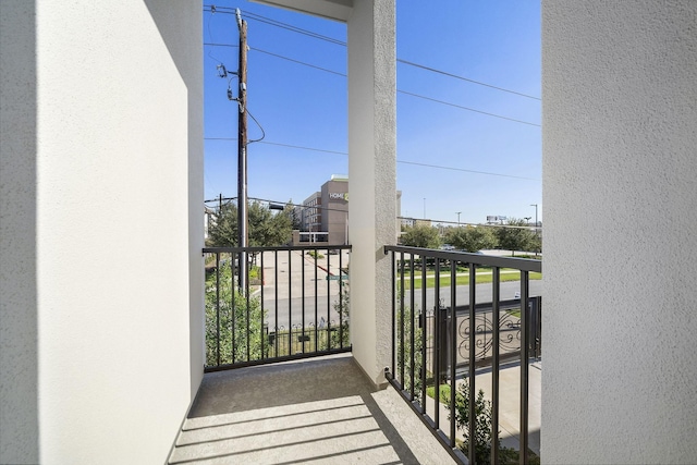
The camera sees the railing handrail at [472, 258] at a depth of 2.03 meters.
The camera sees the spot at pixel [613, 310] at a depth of 1.48 meters.
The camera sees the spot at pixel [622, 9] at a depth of 1.47 meters.
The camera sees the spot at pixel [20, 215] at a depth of 1.48 meters.
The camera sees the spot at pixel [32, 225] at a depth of 1.50 meters.
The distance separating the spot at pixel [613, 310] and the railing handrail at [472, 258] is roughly 0.72 meters.
